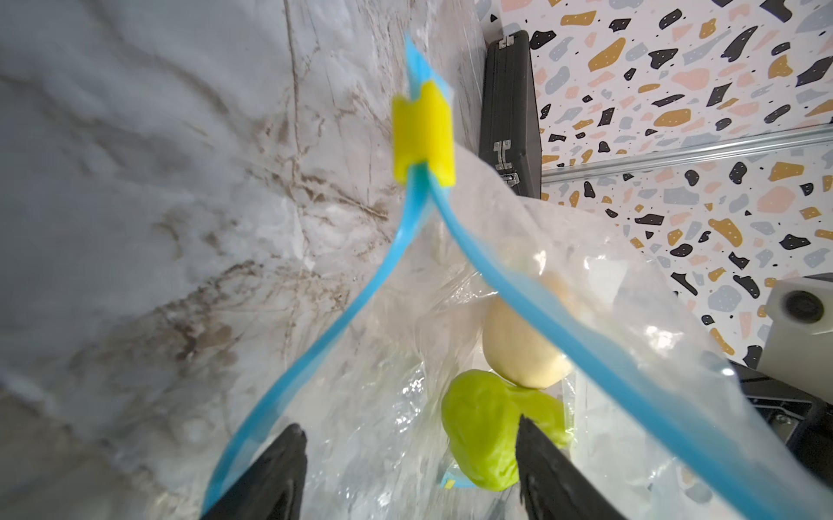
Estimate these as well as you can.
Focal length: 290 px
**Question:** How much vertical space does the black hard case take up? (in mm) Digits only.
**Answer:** 65

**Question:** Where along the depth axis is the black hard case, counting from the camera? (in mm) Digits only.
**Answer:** 403

